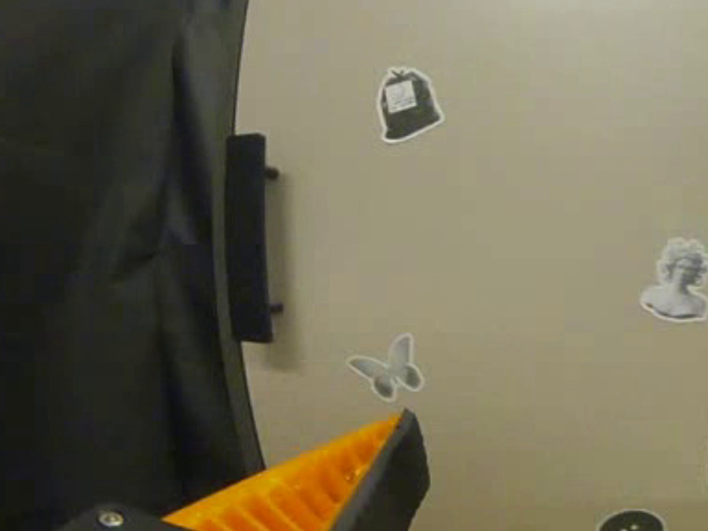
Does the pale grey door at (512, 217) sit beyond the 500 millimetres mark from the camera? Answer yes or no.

no

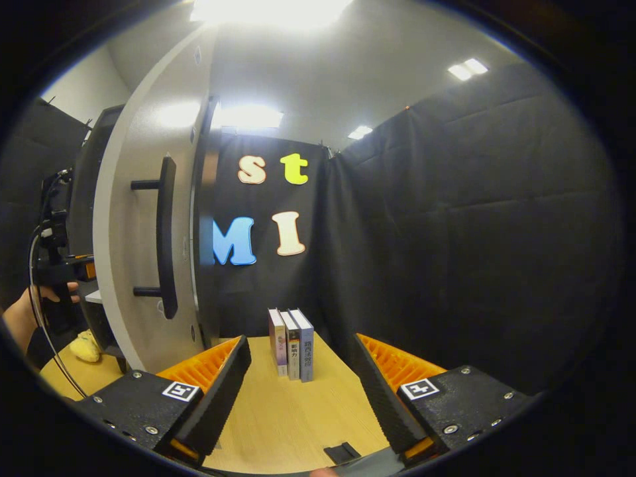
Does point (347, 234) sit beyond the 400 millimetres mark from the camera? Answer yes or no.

yes

